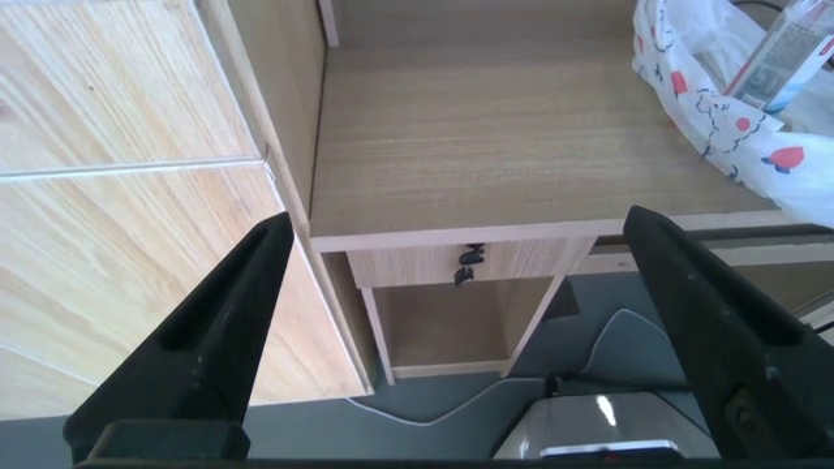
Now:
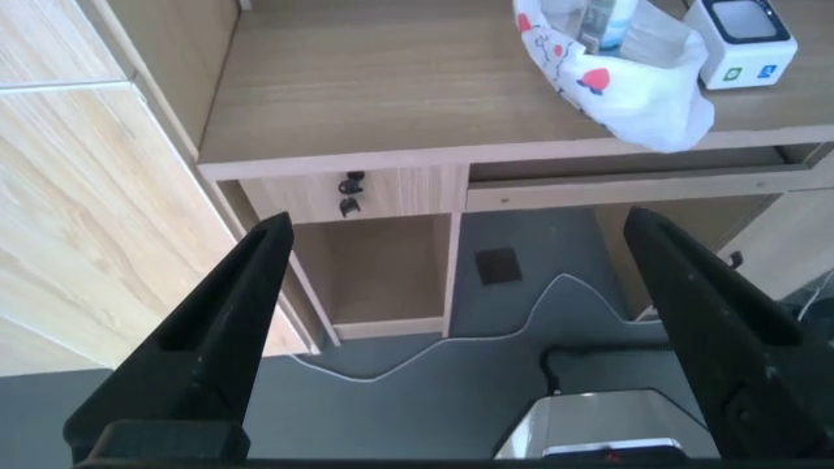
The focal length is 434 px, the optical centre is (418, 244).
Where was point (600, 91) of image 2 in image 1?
[787, 170]
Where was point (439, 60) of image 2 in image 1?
[558, 112]
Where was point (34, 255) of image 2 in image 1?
[106, 318]
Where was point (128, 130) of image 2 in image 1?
[245, 207]
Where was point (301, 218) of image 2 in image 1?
[401, 282]
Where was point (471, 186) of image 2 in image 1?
[590, 253]
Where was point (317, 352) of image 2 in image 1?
[371, 392]
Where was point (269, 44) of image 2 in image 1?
[366, 90]
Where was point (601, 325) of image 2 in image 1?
[667, 366]
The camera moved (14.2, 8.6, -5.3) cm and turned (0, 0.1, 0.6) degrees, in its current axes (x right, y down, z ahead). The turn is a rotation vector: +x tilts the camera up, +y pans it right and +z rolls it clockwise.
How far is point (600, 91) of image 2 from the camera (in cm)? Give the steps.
In image 1: (787, 170)
Lens distortion: small
Corrected for the turn = (787, 170) rotated by (0, -0.1, -0.6) degrees = (785, 166)
Disparity in x = 785 - 600 = 185 px
Pixels from centre = 785 - 418 = 367 px
Depth = (focal length × move right - pixels from centre × move ahead) / disparity = (434 × 14.2 - 367 × (-5.3)) / 185 = (6162.8 - (-1945.1)) / 185 = 8107.9 / 185 = 43.8 cm
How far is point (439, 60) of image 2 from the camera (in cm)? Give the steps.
In image 1: (558, 112)
Lens distortion: small
Corrected for the turn = (558, 112) rotated by (0, -0.1, -0.6) degrees = (556, 111)
Disparity in x = 556 - 439 = 117 px
Pixels from centre = 556 - 418 = 138 px
Depth = (focal length × move right - pixels from centre × move ahead) / disparity = (434 × 14.2 - 138 × (-5.3)) / 117 = (6162.8 - (-731.4)) / 117 = 6894.2 / 117 = 58.9 cm
